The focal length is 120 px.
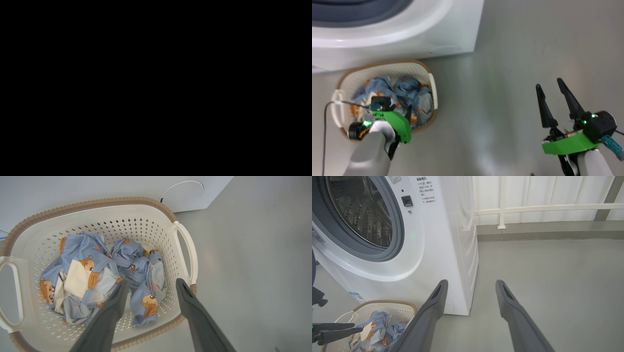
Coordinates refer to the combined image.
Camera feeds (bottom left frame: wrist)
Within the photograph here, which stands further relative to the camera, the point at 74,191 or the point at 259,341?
the point at 259,341

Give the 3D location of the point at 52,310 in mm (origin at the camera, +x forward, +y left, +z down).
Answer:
(224, 199, 93)

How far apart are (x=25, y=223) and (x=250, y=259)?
1.747 feet

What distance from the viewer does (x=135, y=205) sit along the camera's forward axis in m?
0.217

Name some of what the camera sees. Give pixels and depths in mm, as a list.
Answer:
- clothes (83, 249): 203 mm
- round filter cap (183, 193): 258 mm

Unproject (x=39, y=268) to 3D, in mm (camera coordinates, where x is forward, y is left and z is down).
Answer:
(213, 215, 13)

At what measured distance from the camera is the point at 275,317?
0.326 m

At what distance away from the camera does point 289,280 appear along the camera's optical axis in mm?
365

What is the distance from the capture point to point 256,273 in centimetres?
35.5

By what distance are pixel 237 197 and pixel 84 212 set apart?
0.473 metres

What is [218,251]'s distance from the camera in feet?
1.156

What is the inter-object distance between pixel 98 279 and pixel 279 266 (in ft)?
1.725

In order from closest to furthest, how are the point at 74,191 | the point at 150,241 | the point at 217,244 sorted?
the point at 74,191 < the point at 150,241 < the point at 217,244

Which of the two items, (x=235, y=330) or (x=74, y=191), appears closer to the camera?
(x=74, y=191)

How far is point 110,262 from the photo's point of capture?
0.735 feet

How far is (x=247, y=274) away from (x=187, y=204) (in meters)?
0.265

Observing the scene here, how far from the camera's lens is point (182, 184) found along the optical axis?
23.4 cm

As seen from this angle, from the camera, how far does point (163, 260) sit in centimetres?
28.8
